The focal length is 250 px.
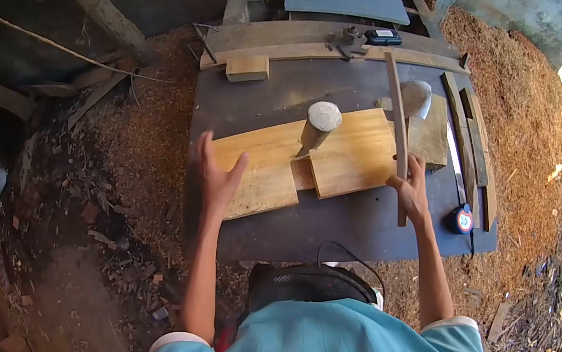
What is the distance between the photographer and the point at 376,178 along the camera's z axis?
0.487 metres

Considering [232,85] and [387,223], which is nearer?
[387,223]

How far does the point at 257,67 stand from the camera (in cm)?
56.2

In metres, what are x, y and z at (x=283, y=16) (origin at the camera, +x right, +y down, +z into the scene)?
(0.009, -0.519, 0.700)

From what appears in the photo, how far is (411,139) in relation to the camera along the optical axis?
0.507 metres

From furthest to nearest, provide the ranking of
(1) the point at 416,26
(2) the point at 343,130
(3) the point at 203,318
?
(1) the point at 416,26 → (2) the point at 343,130 → (3) the point at 203,318

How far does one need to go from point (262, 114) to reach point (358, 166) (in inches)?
9.64

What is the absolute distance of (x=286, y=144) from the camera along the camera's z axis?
0.490 m

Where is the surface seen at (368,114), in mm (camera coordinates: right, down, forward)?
(185, -133, 509)

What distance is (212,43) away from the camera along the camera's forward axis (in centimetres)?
63.6

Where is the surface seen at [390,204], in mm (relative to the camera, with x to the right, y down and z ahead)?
(243, 59, 522)

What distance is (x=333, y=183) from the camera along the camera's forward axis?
0.479 metres

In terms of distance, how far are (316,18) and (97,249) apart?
168.9 centimetres

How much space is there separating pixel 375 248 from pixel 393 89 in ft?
1.059

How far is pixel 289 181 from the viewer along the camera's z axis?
1.594 ft

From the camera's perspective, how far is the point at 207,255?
36.8 cm

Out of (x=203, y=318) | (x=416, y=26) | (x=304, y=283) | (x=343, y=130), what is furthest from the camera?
(x=416, y=26)

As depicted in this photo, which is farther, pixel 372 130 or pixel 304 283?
pixel 372 130

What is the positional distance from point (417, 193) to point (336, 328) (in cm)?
25.5

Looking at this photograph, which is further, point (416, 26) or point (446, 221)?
point (416, 26)

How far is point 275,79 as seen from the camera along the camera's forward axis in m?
0.594

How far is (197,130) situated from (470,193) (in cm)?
68.7

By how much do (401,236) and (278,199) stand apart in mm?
285
